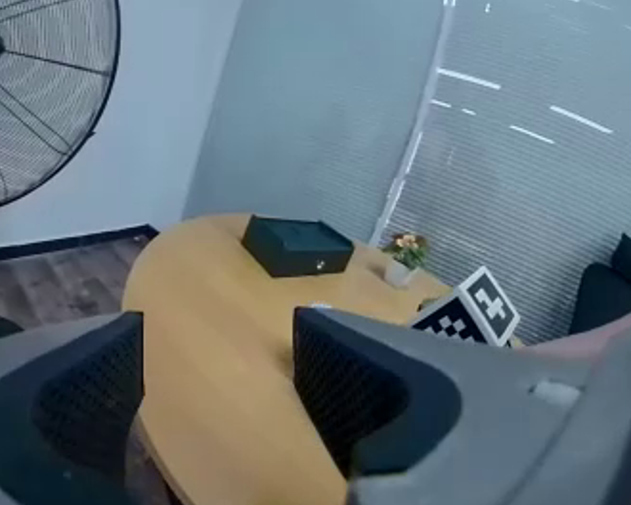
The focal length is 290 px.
Which is the far one, the surface at (x=130, y=152) or the surface at (x=224, y=129)?
the surface at (x=224, y=129)
I want to know how far the surface at (x=454, y=106) is from the camera.
approximately 1.1 meters
Measured from the camera, is the surface at (x=153, y=146) farther than the surface at (x=444, y=69)? (yes/no)
yes
I'd like the distance from the camera to the surface at (x=282, y=192).
approximately 1.5 meters
